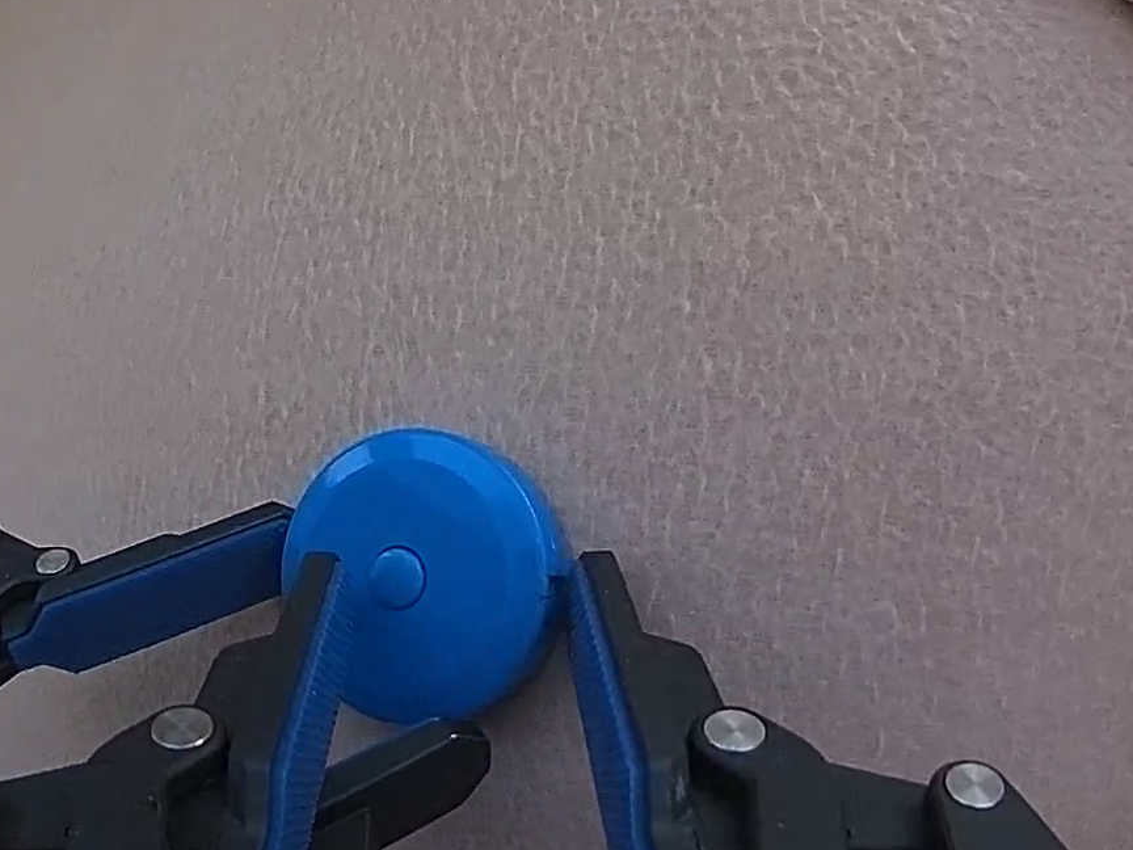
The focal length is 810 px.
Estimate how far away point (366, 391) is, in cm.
15.5
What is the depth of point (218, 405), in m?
0.173
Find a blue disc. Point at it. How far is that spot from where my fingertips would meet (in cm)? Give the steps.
Where the fingertips would meet: at (461, 590), depth ≈ 12.9 cm
Blue disc: at (447, 543), depth ≈ 12.3 cm
Ahead = object depth - fingertip depth = 12.3 - 12.9 = -0.6 cm
Right of the fingertips ≈ -0.2 cm
Down from the fingertips ≈ -0.9 cm
Straight-line distance = √(ahead² + right² + down²) = √((-0.6)² + (-0.2)² + (-0.9)²) = 1.1 cm
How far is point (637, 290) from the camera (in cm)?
13.5
